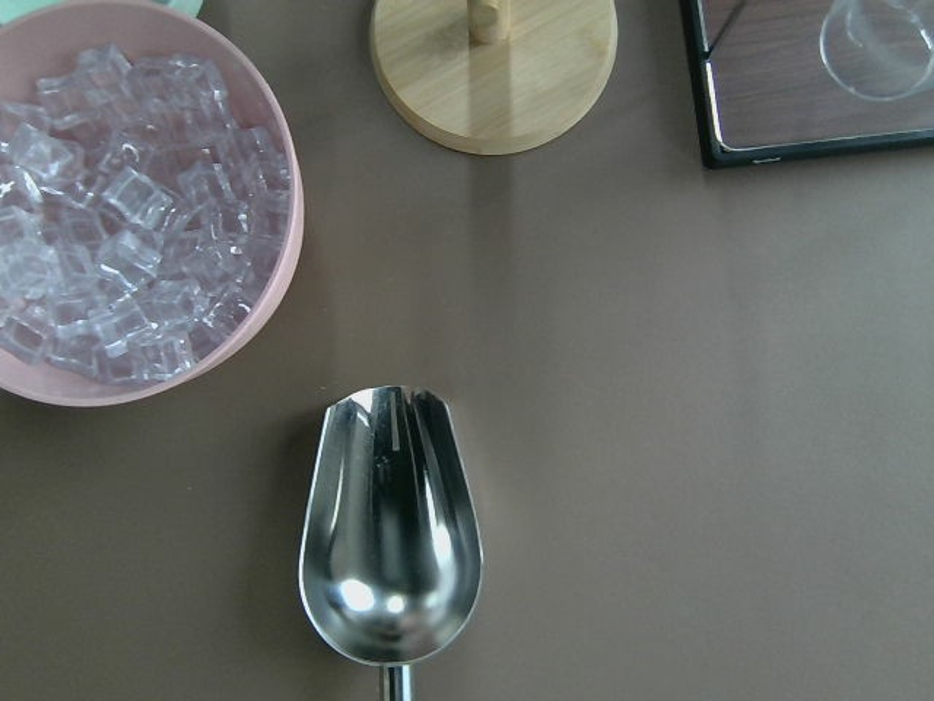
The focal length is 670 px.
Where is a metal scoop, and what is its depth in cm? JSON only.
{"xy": [390, 533], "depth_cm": 37.1}
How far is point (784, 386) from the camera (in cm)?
39.1
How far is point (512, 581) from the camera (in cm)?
38.9
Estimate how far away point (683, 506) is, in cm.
38.8
